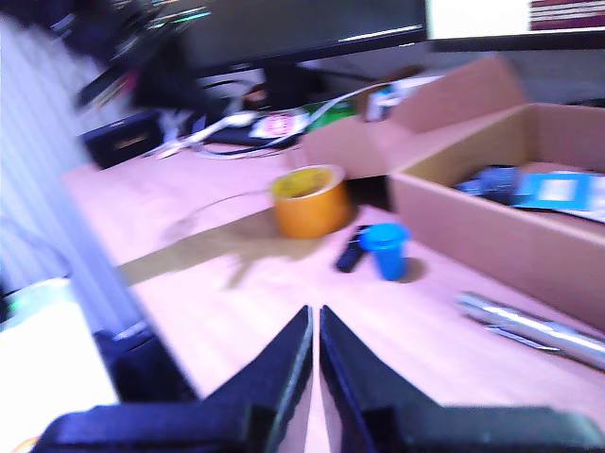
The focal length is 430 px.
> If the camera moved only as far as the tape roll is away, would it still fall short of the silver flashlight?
no
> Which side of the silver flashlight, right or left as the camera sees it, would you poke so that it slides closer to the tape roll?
right
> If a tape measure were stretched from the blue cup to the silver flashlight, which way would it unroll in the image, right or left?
right
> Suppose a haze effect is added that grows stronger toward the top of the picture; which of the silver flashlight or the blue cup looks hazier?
the blue cup
